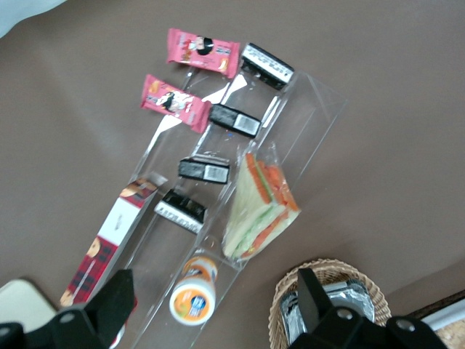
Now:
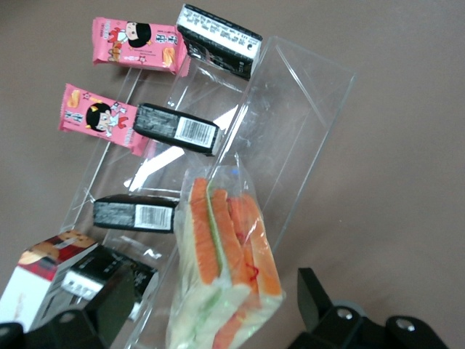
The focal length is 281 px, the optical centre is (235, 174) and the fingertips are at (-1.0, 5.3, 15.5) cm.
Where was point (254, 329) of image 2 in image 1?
[278, 233]
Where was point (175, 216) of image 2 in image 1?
[230, 174]
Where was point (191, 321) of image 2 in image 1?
[250, 224]
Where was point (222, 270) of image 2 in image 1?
[272, 199]
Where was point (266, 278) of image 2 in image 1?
[291, 205]
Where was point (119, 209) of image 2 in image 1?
[195, 167]
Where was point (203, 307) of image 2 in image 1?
[260, 216]
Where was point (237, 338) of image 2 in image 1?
[267, 238]
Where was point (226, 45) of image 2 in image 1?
[271, 72]
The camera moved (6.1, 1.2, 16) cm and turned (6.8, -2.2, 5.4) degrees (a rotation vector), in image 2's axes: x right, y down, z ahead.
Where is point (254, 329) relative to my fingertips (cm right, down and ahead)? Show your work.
In image 1: (278, 233)
Lens distortion: small
Corrected for the turn = (278, 233) rotated by (-6.8, 2.2, -5.4) degrees = (298, 264)
Shift in y = 264 - 329 = -65 px
Pixels from centre = 264 - 174 = 90 px
Depth = (focal length · move down - pixels from centre · move ahead) / shift = (281 · 1.2 - 90 · 16) / (-65) = (337.2 - 1440) / (-65) = -1102.8 / (-65) = 17.0 cm
Right of the camera = (x - centre x) · depth / focal length = (254 - 235) · 17.0 / 281 = 1.1 cm
Down from the camera = (y - centre y) · depth / focal length = (329 - 174) · 17.0 / 281 = 9.4 cm
Offset = (right, down, depth) - fingertips = (1.1, 9.4, 17.0) - (-1.0, 5.3, 15.5) = (2.1, 4.1, 1.5) cm
Would closing now pinch that exact spot? no
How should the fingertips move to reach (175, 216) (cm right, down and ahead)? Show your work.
In image 1: (230, 174)
Lens distortion: small
Corrected for the turn = (230, 174) rotated by (-6.8, 2.2, -5.4) degrees = (242, 207)
Shift in x = 242 - 175 = 67 px
Pixels from centre = 242 - 235 = 7 px
Depth = (focal length · move right - pixels from centre · move ahead) / shift = (281 · 6.1 - 7 · 16) / 67 = (1714.1 - 112) / 67 = 1602.1 / 67 = 23.9 cm
Right of the camera = (x - centre x) · depth / focal length = (175 - 235) · 23.9 / 281 = -5.1 cm
Down from the camera = (y - centre y) · depth / focal length = (216 - 174) · 23.9 / 281 = 3.6 cm
Offset = (right, down, depth) - fingertips = (-5.1, 3.6, 23.9) - (-1.0, 5.3, 15.5) = (-4.1, -1.7, 8.4) cm
Would closing now pinch that exact spot? no
